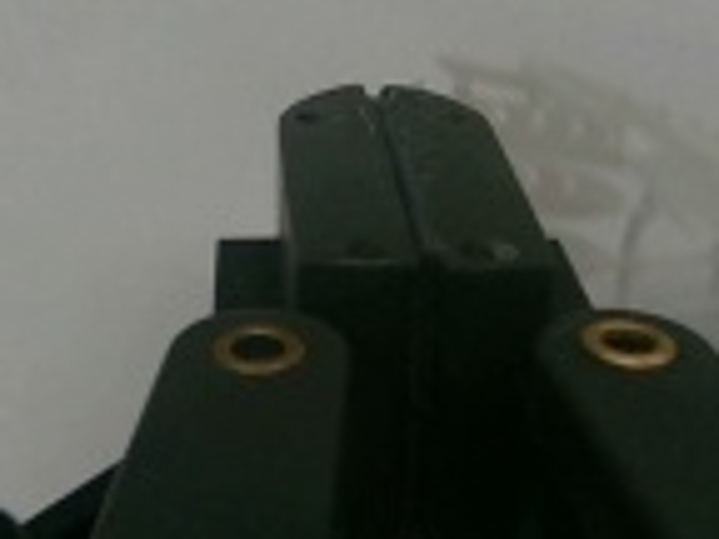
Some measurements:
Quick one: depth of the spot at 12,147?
151 millimeters
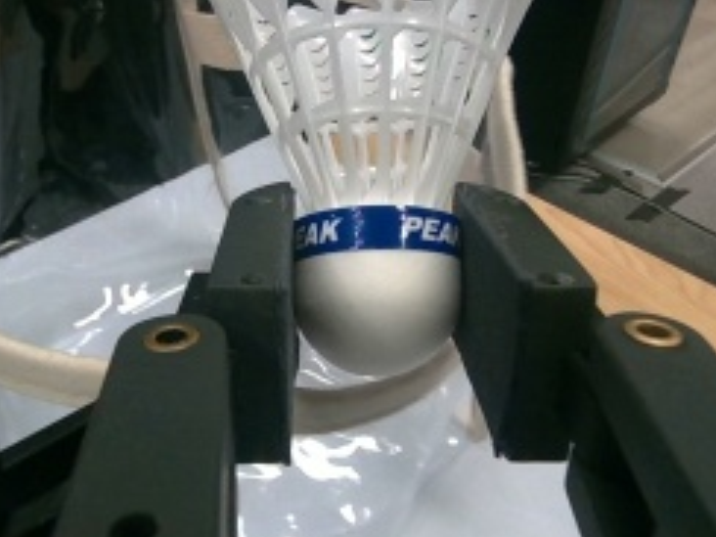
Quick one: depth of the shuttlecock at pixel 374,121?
98 millimeters
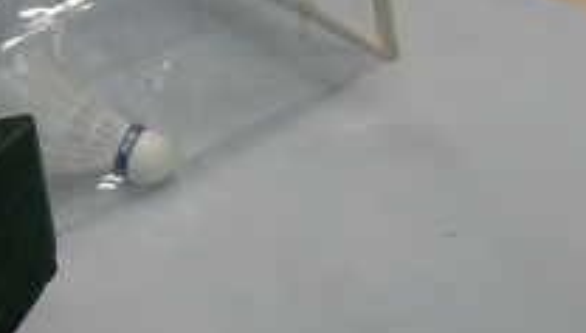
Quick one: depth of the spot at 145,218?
277 millimeters
